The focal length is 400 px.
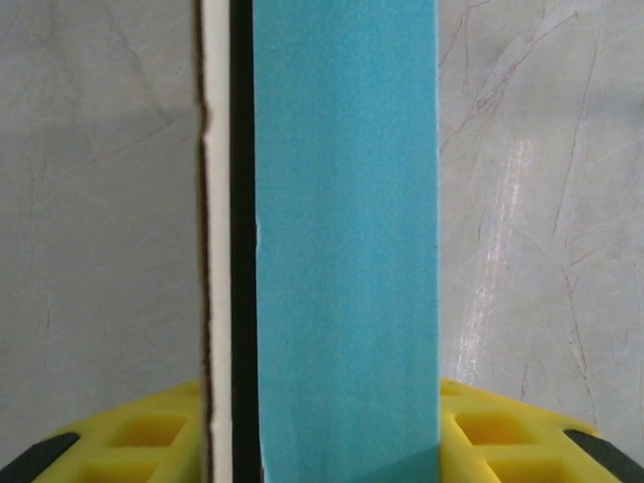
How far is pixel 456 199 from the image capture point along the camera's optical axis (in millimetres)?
198

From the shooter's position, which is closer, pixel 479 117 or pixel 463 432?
pixel 463 432

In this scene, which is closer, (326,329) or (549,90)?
(326,329)

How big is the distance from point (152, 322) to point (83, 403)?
52mm

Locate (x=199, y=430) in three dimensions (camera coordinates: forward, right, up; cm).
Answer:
(6.5, -1.9, -3.1)

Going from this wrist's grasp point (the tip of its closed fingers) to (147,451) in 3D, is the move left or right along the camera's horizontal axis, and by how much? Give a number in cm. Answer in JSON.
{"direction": "left", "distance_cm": 2.6}

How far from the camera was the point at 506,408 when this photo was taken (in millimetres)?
71

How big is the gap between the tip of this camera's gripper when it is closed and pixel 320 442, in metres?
0.033

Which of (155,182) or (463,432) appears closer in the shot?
(463,432)

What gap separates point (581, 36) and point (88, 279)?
0.276 meters

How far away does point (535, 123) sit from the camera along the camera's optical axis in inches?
7.84

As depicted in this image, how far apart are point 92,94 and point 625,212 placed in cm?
27.4

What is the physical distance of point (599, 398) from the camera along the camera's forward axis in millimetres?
200

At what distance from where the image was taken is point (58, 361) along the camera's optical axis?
0.625 feet

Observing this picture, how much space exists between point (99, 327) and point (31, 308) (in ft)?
0.111

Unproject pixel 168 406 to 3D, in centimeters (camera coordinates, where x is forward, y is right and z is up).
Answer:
(7.3, -2.7, -3.0)

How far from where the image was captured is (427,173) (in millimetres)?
60

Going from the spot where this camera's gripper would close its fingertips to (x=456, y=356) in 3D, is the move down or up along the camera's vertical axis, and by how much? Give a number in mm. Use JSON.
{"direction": "down", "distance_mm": 22}

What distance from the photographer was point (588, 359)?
0.200m

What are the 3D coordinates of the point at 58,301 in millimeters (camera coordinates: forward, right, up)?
(191, -125, -29)

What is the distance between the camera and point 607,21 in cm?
20.0

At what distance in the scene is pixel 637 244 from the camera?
0.201 meters

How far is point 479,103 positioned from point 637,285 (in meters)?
0.124

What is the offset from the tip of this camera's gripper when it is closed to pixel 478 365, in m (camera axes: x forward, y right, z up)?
(0.105, 0.081, -0.027)

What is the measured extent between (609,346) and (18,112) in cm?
31.7
